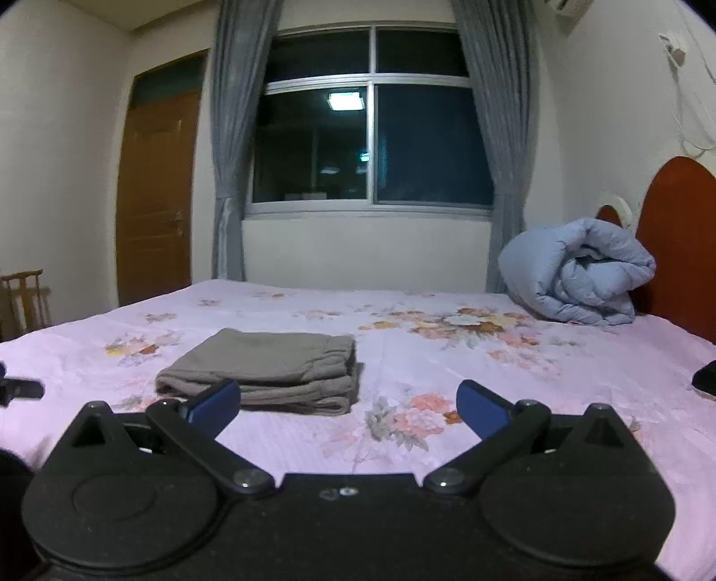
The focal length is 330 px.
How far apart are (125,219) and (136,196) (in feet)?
0.669

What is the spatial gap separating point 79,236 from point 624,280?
3206 millimetres

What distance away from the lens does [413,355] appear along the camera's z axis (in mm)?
638

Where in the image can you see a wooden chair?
[25,296]

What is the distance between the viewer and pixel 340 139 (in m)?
1.961

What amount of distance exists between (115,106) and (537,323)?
11.040ft

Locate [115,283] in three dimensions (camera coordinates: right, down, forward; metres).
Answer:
(-1.973, -0.196, 2.268)

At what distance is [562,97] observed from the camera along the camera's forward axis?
145.8cm

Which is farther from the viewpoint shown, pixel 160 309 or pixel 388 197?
pixel 388 197

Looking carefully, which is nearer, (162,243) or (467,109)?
(467,109)

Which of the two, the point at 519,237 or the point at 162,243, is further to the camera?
the point at 162,243

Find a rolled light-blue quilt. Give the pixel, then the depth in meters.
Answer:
(576, 272), 0.855 meters

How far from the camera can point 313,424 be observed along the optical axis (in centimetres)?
40.2

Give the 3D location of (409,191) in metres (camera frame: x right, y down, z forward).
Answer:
(0.357, -0.710, 1.957)

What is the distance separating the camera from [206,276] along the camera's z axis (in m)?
2.111

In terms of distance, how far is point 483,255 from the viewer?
6.183 feet

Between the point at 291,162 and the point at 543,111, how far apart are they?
1727 mm

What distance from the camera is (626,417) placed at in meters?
0.342

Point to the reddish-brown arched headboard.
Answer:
(680, 242)

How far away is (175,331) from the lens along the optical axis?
2.585ft
